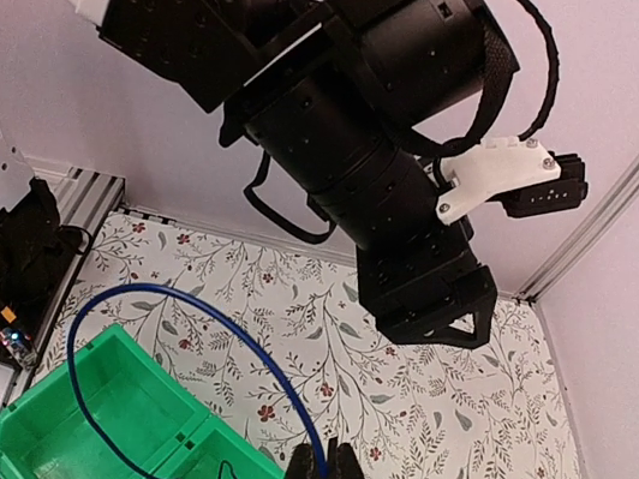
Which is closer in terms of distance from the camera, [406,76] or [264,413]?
[406,76]

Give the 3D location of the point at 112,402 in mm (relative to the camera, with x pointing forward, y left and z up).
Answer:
(347, 205, -160)

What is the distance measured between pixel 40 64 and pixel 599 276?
884 mm

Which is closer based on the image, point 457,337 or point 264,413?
point 457,337

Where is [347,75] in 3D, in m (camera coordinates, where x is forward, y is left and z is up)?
(0.158, -0.012, 0.067)

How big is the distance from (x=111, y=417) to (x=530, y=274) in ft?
2.278

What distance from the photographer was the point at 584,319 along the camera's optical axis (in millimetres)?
567

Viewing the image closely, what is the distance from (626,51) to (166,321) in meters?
0.654

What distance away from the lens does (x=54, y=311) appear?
0.388m

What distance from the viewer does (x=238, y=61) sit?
0.481 ft

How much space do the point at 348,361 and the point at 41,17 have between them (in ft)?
1.887

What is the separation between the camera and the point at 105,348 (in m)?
0.319

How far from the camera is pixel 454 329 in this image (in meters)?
0.236

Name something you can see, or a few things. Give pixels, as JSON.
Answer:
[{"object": "thin blue cable", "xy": [249, 339]}]

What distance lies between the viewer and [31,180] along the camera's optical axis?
0.300m

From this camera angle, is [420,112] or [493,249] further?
[493,249]

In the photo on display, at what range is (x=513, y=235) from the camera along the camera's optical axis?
618mm

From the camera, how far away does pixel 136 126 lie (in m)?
0.497
